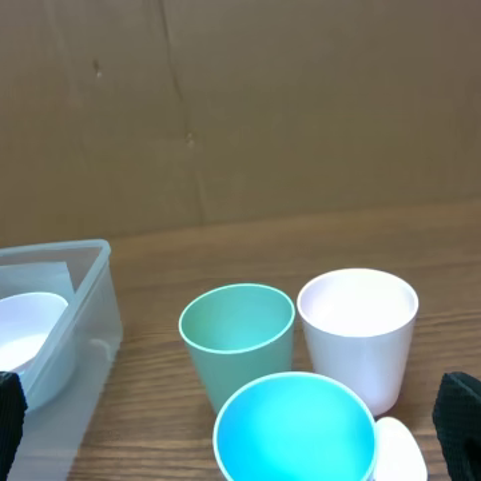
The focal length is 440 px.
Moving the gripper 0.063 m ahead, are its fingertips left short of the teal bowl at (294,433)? Yes.
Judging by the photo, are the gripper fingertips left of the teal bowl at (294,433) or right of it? Left.
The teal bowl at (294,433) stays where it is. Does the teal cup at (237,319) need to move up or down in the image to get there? Down.
